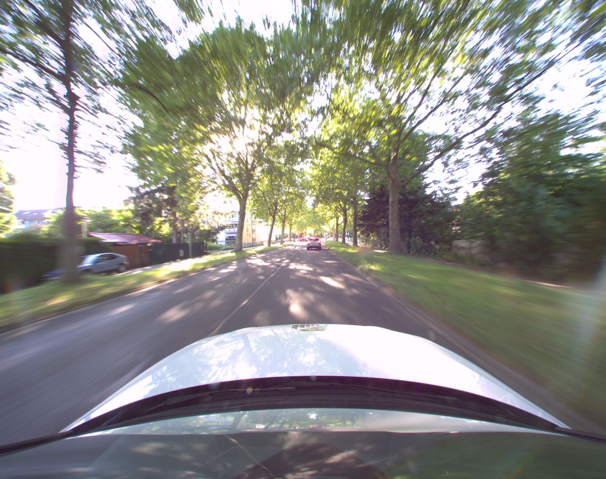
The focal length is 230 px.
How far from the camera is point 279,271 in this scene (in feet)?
33.5

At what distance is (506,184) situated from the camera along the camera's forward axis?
44.8 ft

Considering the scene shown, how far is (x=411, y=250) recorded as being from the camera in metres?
24.1

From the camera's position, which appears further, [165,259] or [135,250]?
[165,259]

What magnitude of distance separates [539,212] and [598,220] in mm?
1850

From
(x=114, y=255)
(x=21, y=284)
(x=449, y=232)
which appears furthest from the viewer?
(x=449, y=232)

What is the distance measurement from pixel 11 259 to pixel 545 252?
2535 cm

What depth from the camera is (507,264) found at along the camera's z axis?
12.4 m

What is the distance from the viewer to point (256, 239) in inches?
2707

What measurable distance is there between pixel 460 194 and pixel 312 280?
20.4m

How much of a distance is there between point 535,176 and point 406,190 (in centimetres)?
1070

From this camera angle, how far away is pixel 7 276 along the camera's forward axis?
10.5 metres

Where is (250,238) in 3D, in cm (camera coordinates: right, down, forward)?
(-1676, 16, 6653)

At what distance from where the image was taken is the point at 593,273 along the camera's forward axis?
9.02 m

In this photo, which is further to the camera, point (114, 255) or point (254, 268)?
point (114, 255)

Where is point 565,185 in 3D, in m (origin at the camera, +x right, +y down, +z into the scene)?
(15.91, -3.21, 13.96)

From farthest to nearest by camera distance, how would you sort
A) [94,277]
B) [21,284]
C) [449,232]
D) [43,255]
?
1. [449,232]
2. [43,255]
3. [21,284]
4. [94,277]

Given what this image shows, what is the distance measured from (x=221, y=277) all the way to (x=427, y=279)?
7.15 meters

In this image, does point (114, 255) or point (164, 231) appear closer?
point (114, 255)

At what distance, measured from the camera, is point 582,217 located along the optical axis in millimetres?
8778

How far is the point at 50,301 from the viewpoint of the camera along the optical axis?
5155 millimetres

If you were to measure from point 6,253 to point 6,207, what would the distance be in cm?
2524

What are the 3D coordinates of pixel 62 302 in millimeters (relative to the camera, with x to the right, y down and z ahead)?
(-5584, 1446, 5171)
